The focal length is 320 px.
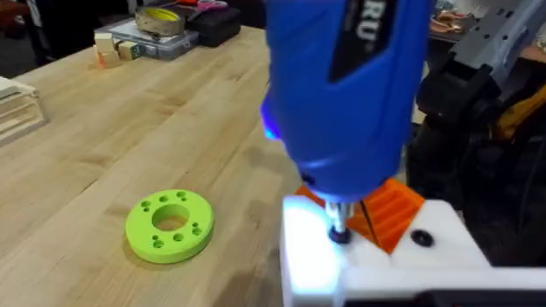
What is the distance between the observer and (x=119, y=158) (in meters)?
0.42

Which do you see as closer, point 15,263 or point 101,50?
point 15,263

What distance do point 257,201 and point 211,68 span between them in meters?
0.41

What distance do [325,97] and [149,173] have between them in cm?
36.6

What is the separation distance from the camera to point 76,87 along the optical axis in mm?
567

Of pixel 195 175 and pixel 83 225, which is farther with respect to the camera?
pixel 195 175

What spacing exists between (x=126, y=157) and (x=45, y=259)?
162 mm

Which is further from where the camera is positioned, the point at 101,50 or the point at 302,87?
the point at 101,50

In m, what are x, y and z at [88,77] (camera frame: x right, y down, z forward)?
(-0.350, -0.144, 0.601)

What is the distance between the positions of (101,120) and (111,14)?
228.1 centimetres

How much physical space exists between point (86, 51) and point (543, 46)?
170.2cm

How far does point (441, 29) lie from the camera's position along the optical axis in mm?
1352

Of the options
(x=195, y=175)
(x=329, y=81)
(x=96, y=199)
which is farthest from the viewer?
(x=195, y=175)

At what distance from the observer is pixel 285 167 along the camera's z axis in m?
0.44

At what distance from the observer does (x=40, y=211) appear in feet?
1.12

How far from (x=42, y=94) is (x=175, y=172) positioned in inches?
12.36

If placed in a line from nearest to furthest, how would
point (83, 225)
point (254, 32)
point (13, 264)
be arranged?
point (13, 264)
point (83, 225)
point (254, 32)

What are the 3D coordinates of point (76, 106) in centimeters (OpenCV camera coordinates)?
(-32.2, -7.7, 51.7)

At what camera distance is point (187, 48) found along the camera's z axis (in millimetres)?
741

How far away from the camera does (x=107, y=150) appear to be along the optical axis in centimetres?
43.5

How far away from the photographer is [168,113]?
0.53 metres

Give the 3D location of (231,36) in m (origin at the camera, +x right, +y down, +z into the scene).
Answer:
(-0.113, -0.315, 0.858)

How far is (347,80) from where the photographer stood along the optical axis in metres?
0.08
